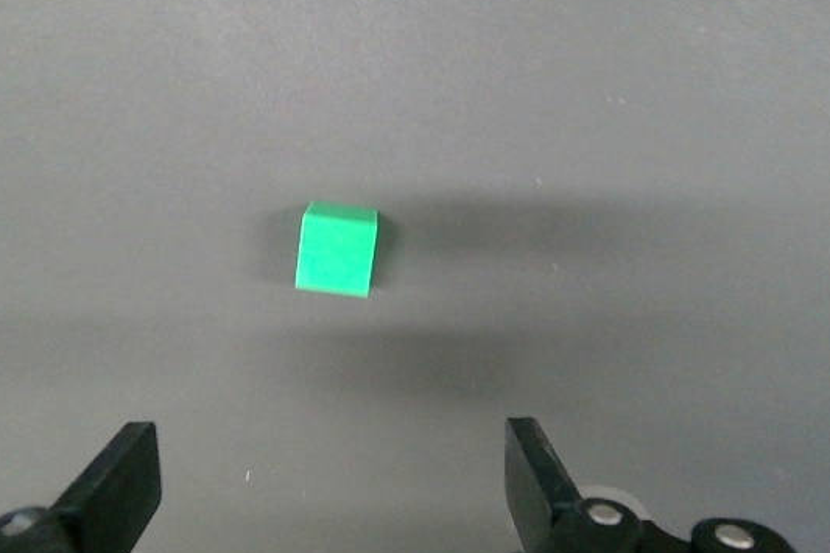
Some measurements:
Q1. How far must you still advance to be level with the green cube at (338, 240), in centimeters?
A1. 12.8 centimeters

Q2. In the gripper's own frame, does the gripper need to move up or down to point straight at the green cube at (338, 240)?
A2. up

